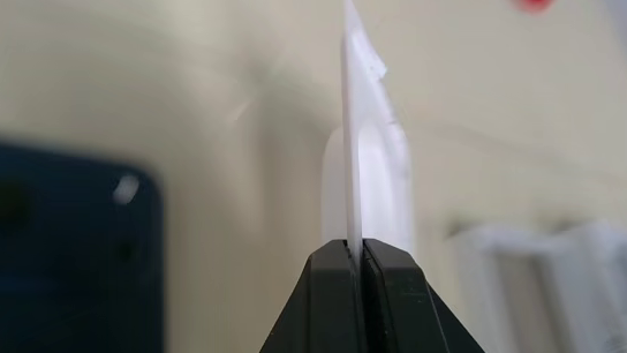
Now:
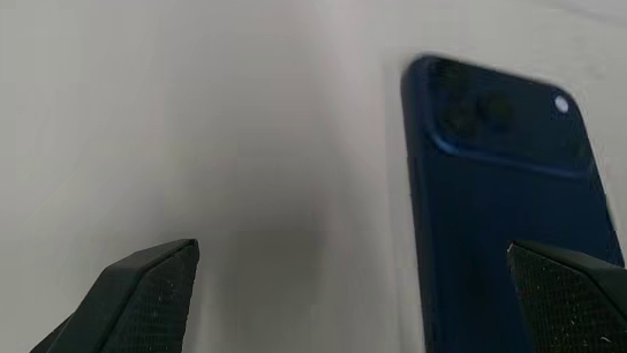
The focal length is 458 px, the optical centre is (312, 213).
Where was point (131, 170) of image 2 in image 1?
out of view
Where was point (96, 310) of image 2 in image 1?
on the gripper
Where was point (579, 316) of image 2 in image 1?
on the gripper
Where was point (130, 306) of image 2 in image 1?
on the gripper
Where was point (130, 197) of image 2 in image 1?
out of view
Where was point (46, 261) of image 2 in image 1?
out of view
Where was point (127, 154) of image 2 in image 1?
out of view
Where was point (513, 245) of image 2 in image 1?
on the gripper
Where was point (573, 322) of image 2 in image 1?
on the gripper
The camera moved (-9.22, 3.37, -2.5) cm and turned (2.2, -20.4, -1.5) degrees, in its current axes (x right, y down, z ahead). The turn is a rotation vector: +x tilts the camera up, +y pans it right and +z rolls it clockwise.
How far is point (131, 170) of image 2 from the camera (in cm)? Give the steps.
In image 1: out of view, so can't triangulate
Depth ≈ 12.7 cm
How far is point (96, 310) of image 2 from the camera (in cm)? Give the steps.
In image 1: it moves with the camera, so can't triangulate
Depth ≈ 6.6 cm
